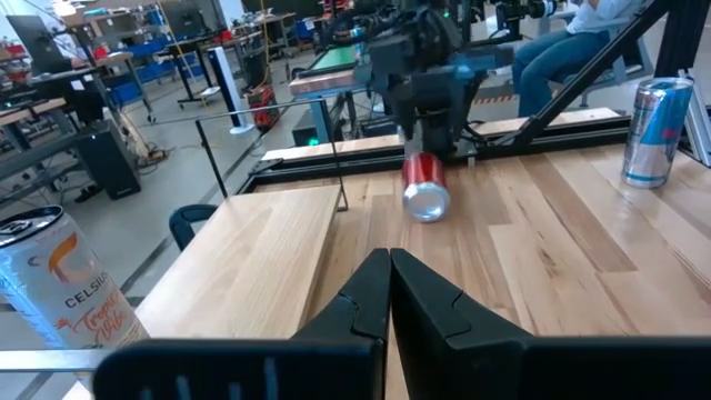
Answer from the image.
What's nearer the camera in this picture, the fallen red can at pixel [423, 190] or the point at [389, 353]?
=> Closer: the point at [389, 353]
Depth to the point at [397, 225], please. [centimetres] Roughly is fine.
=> Its depth is about 52 cm.
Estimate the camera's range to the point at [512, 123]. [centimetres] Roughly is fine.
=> 73 cm or so.
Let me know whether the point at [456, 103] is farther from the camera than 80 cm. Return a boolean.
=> false
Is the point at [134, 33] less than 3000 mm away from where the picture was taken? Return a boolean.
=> false
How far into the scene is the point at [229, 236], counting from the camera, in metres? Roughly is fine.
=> The depth is 0.49 m.
